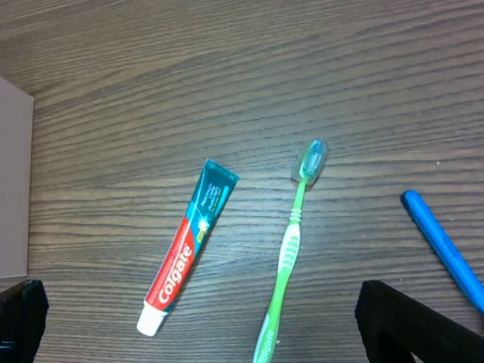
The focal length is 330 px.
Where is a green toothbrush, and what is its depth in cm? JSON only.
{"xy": [311, 162], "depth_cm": 24.8}
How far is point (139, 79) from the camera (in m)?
0.324
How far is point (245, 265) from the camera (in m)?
0.262
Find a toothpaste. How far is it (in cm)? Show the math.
Pixel: (216, 183)
Endpoints: (141, 332), (223, 168)
Apparent size = sqrt((223 - 141)^2 + (332 - 168)^2) = 183 px
Actual size: about 14.5 cm
Distance from the camera = focal length * actual size / apparent size = 330 * 14.5 / 183 = 26.1 cm
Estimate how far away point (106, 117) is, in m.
0.323
